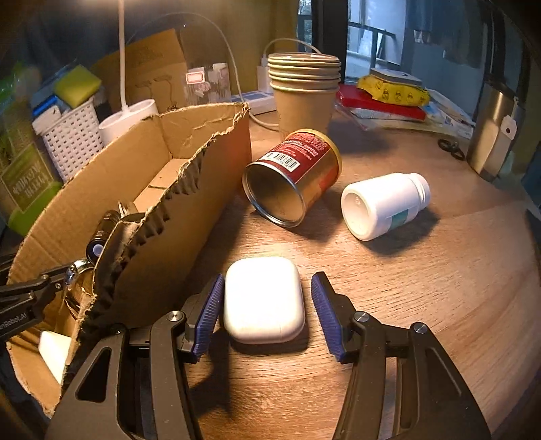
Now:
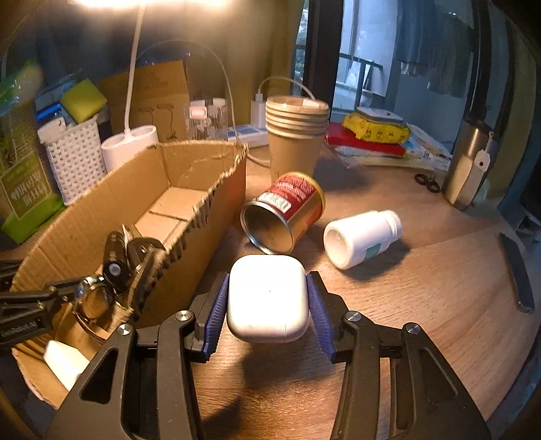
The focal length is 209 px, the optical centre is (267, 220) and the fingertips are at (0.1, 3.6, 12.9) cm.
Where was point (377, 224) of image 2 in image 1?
[403, 187]
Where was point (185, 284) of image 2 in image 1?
[177, 262]
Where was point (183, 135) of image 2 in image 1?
[183, 104]
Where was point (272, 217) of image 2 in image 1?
[278, 179]
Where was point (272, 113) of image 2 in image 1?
[276, 67]
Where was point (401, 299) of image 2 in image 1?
[431, 278]
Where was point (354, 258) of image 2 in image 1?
[378, 227]
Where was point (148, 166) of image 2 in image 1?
[145, 139]
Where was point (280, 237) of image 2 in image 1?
[289, 203]
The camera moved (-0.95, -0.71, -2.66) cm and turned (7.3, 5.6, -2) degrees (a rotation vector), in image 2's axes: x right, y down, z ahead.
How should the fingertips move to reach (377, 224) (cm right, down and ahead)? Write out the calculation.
Match in image 1: (403, 187)
Lens distortion: too large to triangulate
Estimated depth ≈ 16.5 cm
Right of the camera ≈ 9.6 cm
Down from the camera ≈ 0.3 cm
Offset = (right, down, depth) - fingertips = (9.6, 0.3, 16.5) - (0.1, 3.6, 12.9) = (9.5, -3.3, 3.6) cm
Between the fingers? no
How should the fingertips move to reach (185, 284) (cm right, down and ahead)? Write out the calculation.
Match in image 1: (177, 262)
Lens distortion: small
Without the rotation = (177, 262) rotated by (-7.3, -5.6, 2) degrees = (146, 290)
Shift in x = 146 - 185 = -39 px
Pixels from centre = 146 - 267 = -121 px
Depth = (focal length × move right - pixels from centre × move ahead) / shift = (209 × (-0.95) - (-121) × (-2.66)) / (-39) = (-198.55 - 321.86) / (-39) = -520.41 / (-39) = 13.3 cm
Right of the camera ≈ -5.7 cm
Down from the camera ≈ 4.4 cm
Offset = (right, down, depth) - fingertips = (-5.7, 4.4, 13.3) - (0.1, 3.6, 12.9) = (-5.8, 0.8, 0.4) cm
Between the fingers? no
